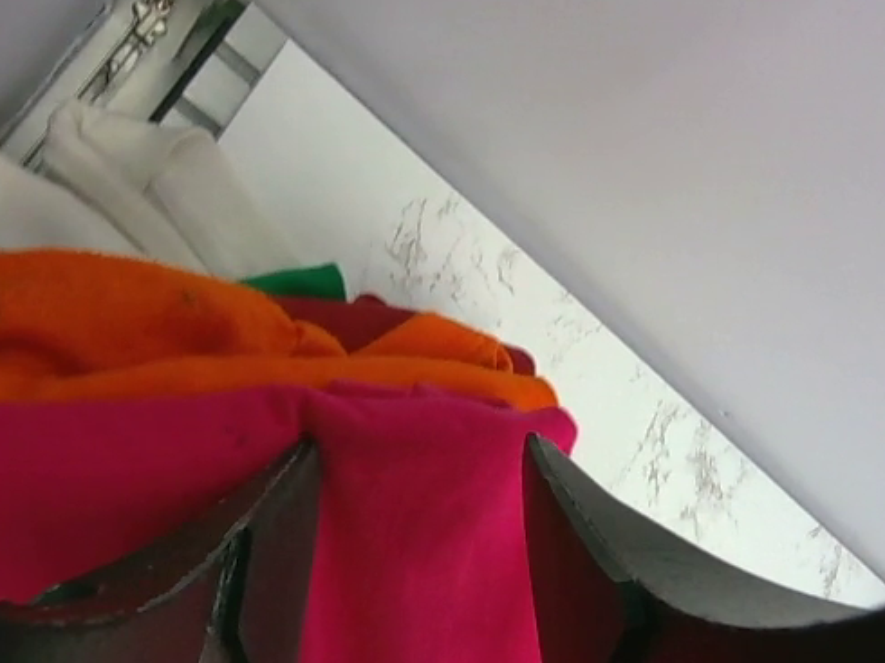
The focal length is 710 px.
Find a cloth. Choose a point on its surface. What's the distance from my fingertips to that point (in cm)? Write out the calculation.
Where the fingertips would meet: pixel (415, 455), depth ≈ 14.9 cm
Cloth: pixel (167, 186), depth ≈ 25.3 cm
Ahead = object depth − fingertip depth = 25.3 − 14.9 = 10.4 cm
Right of the fingertips ≈ -9.0 cm
Down from the fingertips ≈ -8.3 cm
Distance = √(ahead² + right² + down²) = √(10.4² + (-9.0)² + (-8.3)²) = 16.1 cm
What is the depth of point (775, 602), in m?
0.06
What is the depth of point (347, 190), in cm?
28.8
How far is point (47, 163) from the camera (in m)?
0.24
